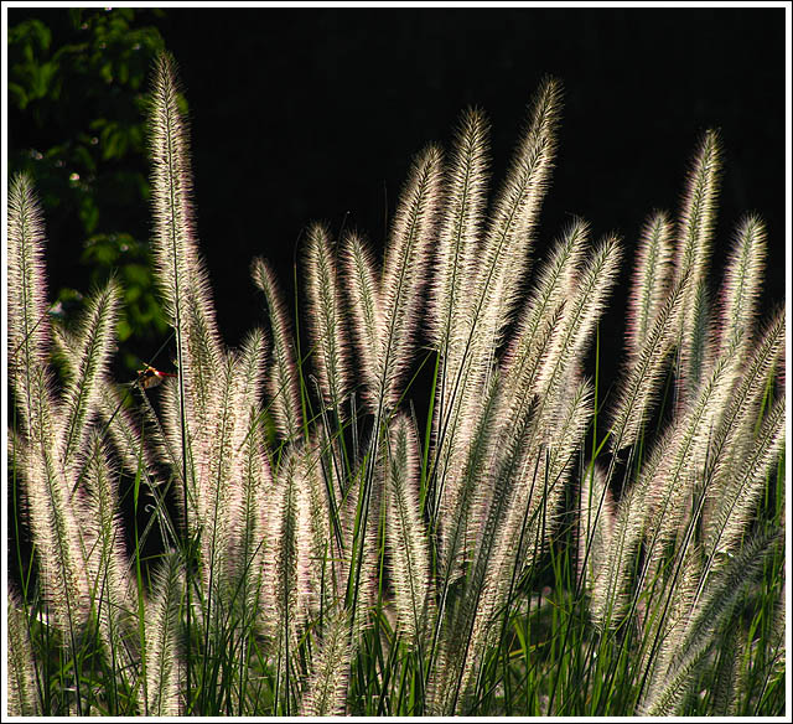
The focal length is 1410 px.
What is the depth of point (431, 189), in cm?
99.8
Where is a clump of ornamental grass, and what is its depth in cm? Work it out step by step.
Position in the image: (398, 495)
Opposite edges: (14, 495), (782, 439)
Size in the image = sqrt((782 - 14)^2 + (495 - 439)^2) = 770 px
True size: about 55.0 cm
Depth = focal length * true size / size in the image = 1410 * 55.0 / 770 = 100.7 cm
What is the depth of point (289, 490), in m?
0.95
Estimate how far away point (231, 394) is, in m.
0.98
